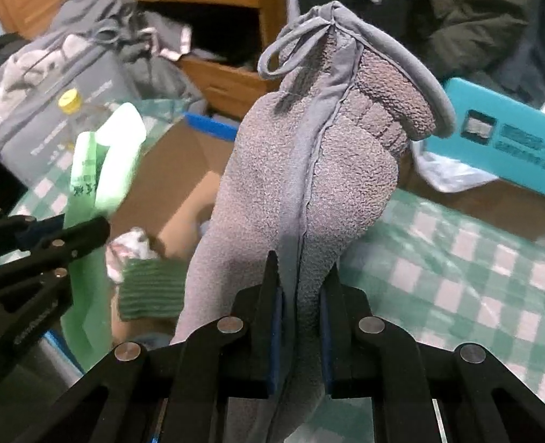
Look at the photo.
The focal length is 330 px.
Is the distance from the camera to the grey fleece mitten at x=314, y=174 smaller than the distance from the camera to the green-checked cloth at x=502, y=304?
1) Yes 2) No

1

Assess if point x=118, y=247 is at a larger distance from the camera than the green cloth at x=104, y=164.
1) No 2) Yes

2

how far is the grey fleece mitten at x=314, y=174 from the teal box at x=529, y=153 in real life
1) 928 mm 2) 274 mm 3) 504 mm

3

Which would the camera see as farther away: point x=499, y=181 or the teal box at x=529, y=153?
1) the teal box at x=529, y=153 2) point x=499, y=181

2

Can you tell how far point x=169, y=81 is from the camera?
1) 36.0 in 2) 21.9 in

1

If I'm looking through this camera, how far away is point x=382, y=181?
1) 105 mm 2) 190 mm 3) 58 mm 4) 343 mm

1

